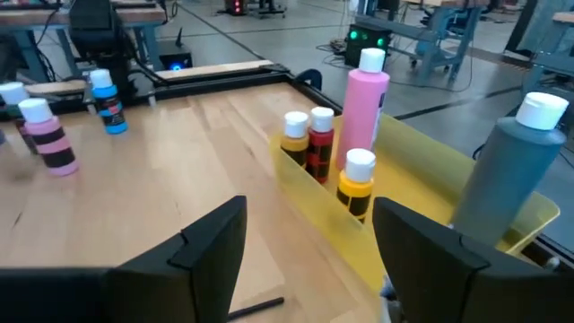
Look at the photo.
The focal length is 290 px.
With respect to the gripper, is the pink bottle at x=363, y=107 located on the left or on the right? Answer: Right.
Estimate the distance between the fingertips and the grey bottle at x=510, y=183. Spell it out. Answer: Twenty-four centimetres.
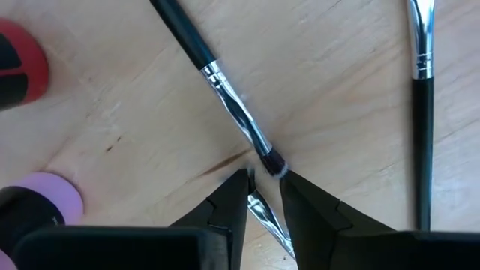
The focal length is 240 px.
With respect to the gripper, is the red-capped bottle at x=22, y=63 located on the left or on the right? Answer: Left.
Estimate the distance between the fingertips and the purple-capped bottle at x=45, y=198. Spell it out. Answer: Ten centimetres.
